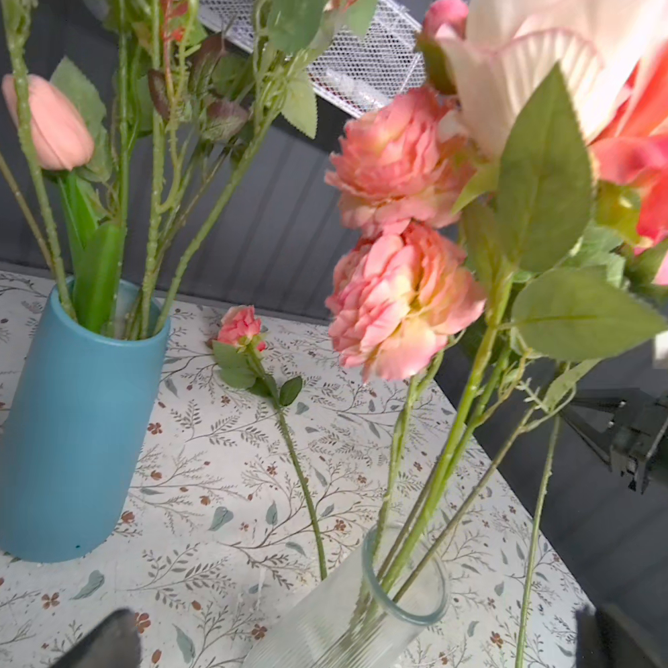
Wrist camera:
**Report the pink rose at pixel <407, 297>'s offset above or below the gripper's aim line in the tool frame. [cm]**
up 2.8 cm

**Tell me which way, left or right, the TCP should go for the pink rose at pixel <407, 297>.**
right

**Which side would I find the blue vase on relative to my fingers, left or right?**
left

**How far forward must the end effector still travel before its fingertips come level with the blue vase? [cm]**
19.0 cm

